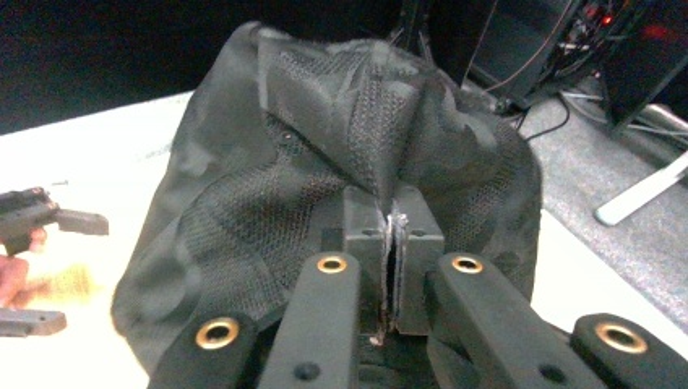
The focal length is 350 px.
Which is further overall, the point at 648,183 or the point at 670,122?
the point at 670,122

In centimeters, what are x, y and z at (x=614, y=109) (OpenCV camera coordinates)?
(113.0, -35.4, 146.0)

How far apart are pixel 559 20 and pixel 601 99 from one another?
0.674 meters

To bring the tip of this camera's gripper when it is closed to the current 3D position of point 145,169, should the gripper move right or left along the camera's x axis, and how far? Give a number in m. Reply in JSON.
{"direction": "left", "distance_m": 0.269}

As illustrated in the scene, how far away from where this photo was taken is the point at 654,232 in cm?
123.2

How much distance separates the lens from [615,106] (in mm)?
1457

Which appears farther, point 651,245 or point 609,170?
point 609,170

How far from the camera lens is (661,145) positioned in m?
1.537

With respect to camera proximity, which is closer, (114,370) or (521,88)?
(114,370)

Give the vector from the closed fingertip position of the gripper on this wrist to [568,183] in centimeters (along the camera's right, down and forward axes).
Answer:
(85.5, -4.5, 123.2)

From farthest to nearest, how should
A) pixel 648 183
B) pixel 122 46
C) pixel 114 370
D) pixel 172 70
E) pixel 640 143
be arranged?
pixel 640 143 > pixel 648 183 > pixel 172 70 > pixel 122 46 > pixel 114 370

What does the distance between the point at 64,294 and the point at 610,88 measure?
1.987 m

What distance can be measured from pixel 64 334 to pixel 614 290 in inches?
23.06

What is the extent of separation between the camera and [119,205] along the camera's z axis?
42.3 cm

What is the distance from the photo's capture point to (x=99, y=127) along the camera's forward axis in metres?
1.032

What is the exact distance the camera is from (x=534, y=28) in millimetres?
1301

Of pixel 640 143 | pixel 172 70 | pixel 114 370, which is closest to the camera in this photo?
pixel 114 370

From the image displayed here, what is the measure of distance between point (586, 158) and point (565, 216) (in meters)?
0.375

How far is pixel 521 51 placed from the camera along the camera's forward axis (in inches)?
54.32

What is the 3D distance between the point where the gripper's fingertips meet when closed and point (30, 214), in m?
0.334

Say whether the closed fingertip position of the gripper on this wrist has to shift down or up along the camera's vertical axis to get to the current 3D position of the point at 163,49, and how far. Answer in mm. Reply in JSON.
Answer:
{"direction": "up", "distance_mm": 446}

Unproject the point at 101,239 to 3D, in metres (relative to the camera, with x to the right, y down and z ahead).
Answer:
(-0.272, 0.051, 0.394)

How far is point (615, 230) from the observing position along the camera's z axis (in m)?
1.219

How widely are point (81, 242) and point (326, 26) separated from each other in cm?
129.4

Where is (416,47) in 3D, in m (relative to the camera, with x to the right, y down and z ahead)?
(0.293, -0.589, 1.415)

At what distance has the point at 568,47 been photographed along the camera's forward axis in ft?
4.743

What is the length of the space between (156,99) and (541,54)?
4.567ft
